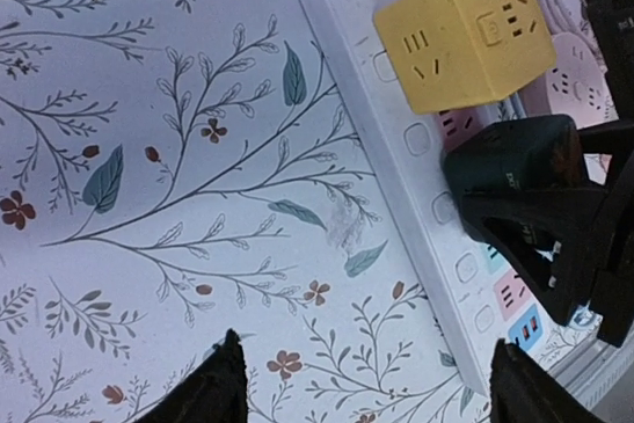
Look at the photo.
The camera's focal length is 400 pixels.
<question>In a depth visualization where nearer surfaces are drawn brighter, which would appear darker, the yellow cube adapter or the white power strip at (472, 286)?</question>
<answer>the white power strip</answer>
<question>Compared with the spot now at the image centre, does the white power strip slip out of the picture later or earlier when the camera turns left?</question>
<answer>earlier</answer>
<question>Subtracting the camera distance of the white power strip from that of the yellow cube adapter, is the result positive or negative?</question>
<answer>negative</answer>
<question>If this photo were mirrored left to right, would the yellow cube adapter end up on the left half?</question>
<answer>yes</answer>
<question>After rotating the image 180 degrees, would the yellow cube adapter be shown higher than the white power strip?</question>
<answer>no</answer>
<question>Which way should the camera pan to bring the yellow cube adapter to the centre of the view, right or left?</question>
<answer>right</answer>
